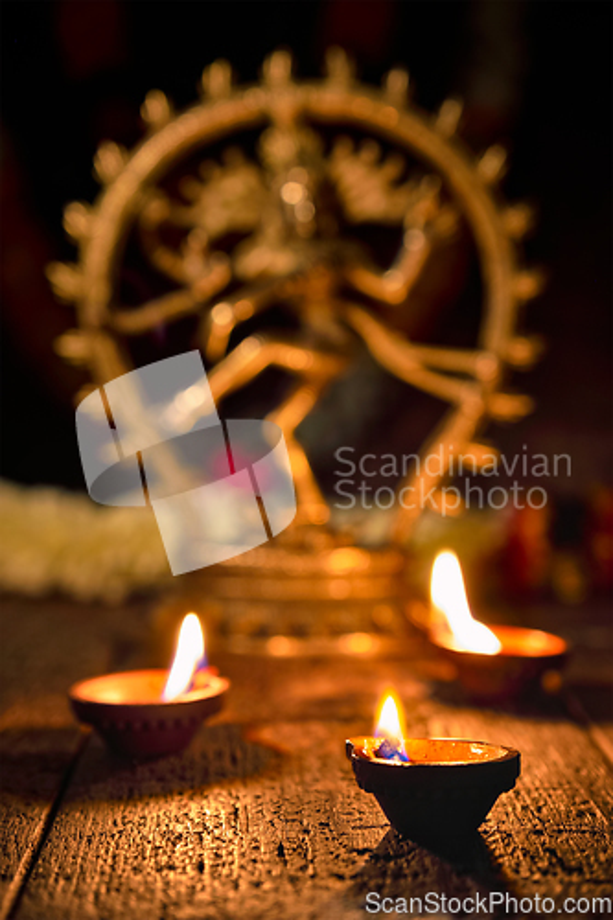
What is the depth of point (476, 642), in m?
0.557
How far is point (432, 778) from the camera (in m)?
0.342
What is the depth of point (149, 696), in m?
0.449
